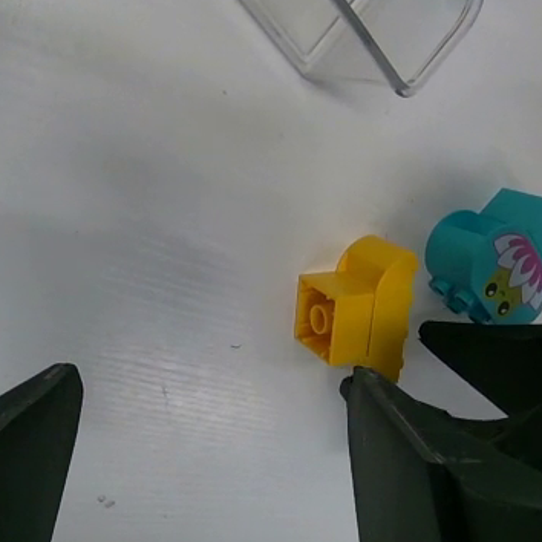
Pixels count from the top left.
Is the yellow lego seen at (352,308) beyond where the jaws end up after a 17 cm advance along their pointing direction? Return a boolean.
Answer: false
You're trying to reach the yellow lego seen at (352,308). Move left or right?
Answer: Going by the photo, right.
